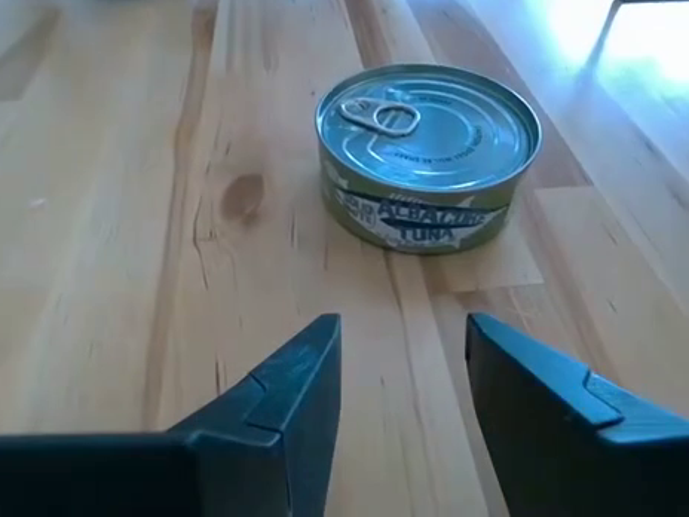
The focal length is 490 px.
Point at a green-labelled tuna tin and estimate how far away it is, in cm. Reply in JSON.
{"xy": [426, 131], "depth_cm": 18.7}
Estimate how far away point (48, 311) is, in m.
0.162
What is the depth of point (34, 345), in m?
0.153
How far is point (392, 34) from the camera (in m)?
0.306
